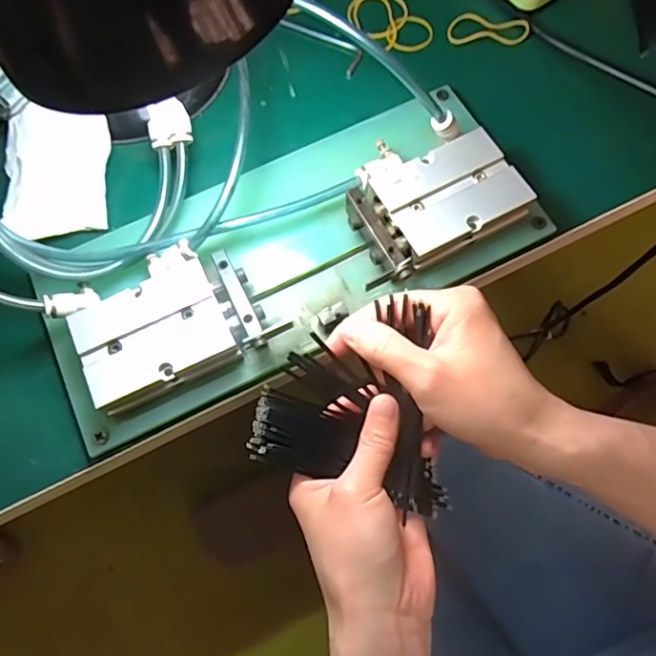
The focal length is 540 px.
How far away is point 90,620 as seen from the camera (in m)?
0.920

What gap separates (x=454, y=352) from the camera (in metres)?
0.251

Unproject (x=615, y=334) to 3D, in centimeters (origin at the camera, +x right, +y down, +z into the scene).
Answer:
(58.1, 1.3, 109.6)

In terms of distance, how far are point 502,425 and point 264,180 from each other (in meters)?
0.192

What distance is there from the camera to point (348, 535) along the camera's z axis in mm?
250

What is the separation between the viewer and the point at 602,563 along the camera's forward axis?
0.433 metres

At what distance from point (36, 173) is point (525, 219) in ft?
0.957

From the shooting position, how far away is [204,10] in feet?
0.577

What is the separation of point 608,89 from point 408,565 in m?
0.315

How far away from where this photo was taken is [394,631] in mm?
246

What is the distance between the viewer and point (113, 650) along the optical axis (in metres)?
0.913

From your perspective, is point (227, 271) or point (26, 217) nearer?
point (227, 271)

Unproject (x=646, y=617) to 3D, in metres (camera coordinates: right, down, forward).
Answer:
(0.243, 0.220, 0.413)

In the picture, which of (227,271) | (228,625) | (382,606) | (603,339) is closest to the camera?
(382,606)

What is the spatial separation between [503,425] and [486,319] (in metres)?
0.050

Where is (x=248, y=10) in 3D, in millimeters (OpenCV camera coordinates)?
(-26, -105, 179)

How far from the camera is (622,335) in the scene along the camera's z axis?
109.7 cm

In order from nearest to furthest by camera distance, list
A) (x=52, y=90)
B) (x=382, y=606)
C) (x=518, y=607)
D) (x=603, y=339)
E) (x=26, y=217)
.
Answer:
(x=52, y=90) → (x=382, y=606) → (x=26, y=217) → (x=518, y=607) → (x=603, y=339)

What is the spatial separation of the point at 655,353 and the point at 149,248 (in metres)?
1.120

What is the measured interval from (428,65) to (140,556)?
914 millimetres

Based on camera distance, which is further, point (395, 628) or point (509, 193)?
point (509, 193)

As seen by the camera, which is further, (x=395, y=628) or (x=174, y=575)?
(x=174, y=575)

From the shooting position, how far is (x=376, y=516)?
255 mm
